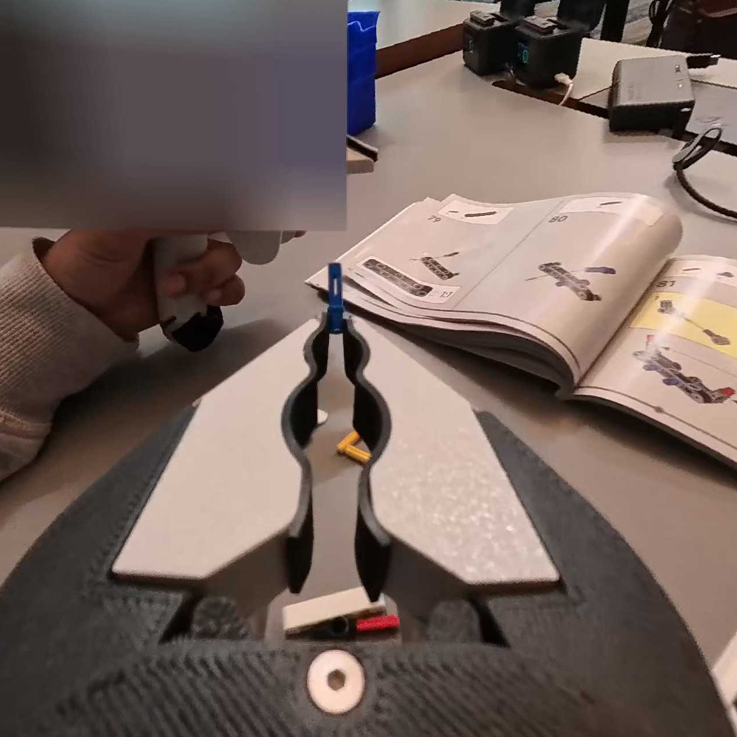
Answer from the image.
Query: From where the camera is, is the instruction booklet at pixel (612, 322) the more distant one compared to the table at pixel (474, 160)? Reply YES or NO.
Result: NO.
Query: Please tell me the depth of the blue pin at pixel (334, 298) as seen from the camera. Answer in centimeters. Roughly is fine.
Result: Looks like 15 cm.
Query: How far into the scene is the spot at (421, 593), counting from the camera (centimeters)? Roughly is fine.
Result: 7 cm or so.
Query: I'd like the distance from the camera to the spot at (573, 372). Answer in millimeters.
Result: Its depth is about 217 mm.
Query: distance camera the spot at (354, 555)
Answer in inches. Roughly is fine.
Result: 8 in.
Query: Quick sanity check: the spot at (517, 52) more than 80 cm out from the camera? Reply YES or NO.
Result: NO.
